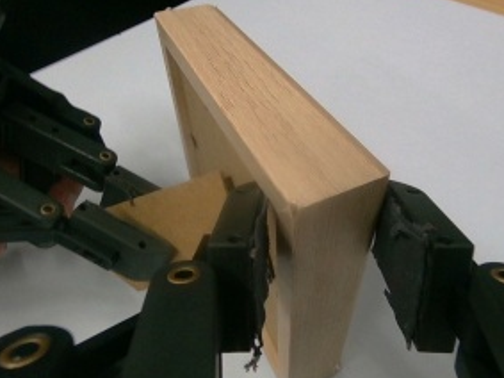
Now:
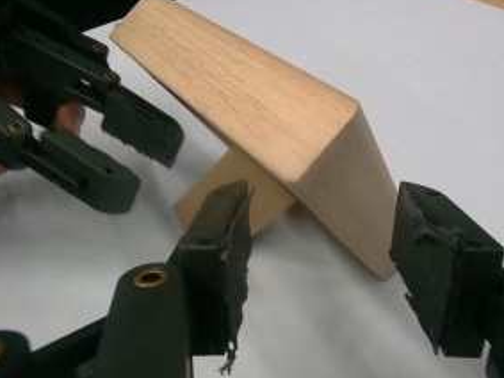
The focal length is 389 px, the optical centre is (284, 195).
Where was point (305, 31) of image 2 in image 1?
[273, 48]
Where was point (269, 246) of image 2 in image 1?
hidden
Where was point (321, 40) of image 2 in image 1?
[289, 57]
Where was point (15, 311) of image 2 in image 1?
out of view
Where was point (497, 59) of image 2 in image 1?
[473, 66]
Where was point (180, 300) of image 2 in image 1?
on the gripper
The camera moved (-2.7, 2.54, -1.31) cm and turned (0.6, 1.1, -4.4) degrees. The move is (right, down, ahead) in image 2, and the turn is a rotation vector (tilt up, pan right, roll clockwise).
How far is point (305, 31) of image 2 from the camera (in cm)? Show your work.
In image 1: (273, 48)
Lens distortion: small
With the camera's turn undone = (273, 48) rotated by (-0.6, -1.1, 4.4) degrees = (277, 52)
Shift in x = 277 - 305 = -28 px
Pixels from centre = 277 - 284 = -7 px
Depth = (focal length × move right - pixels from centre × move ahead) / shift = (389 × (-2.7) - (-7) × (-1.31)) / (-28) = (-1050.3 - 9.17) / (-28) = -1059.47 / (-28) = 37.8 cm
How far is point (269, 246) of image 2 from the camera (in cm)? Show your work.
In image 1: hidden, so can't triangulate
Depth ≈ 21.6 cm
